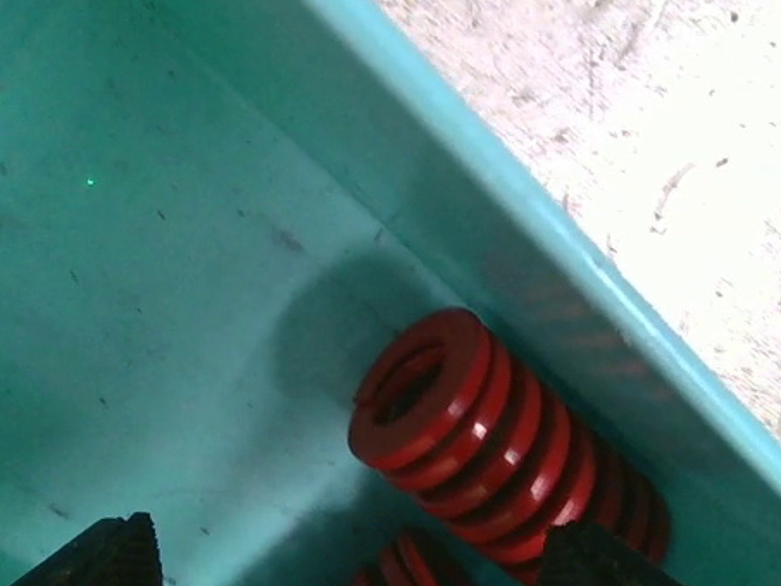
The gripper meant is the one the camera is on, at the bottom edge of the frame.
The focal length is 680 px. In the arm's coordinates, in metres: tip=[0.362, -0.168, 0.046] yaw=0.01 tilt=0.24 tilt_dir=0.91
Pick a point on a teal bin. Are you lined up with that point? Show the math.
Teal bin: pixel (131, 181)
Spot straight below the gripper: (332, 457)
Offset right in the image ≈ -0.031 m
Offset up in the image ≈ 0.051 m
Image right, in the arm's axes = (cos(yaw), sin(yaw)) = (cos(0.01), sin(0.01)) = (1.000, 0.010)
Image up, in the arm's axes = (-sin(yaw), cos(yaw)) = (-0.010, 1.000)
Move = offset right × image right + offset up × image up = -0.031 × (1.000, 0.010) + 0.051 × (-0.010, 1.000) = (-0.032, 0.051) m
Goal = tip + move = (0.362, -0.168) + (-0.032, 0.051) = (0.330, -0.117) m
Distance to move = √((-0.032)² + 0.051²) = 0.060 m
Lined up (within 0.02 m)? 0.060 ≥ 0.02, so no
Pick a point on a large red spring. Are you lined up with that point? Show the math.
Large red spring: pixel (454, 419)
Spot straight below the gripper: (332, 457)
Offset right in the image ≈ 0.014 m
Offset up in the image ≈ 0.018 m
Image right, in the arm's axes = (cos(yaw), sin(yaw)) = (cos(0.01), sin(0.01)) = (1.000, 0.010)
Image up, in the arm's axes = (-sin(yaw), cos(yaw)) = (-0.010, 1.000)
Move = offset right × image right + offset up × image up = 0.014 × (1.000, 0.010) + 0.018 × (-0.010, 1.000) = (0.014, 0.018) m
Goal = tip + move = (0.362, -0.168) + (0.014, 0.018) = (0.376, -0.150) m
Distance to move = √(0.014² + 0.018²) = 0.023 m
Lined up (within 0.02 m)? 0.023 ≥ 0.02, so no
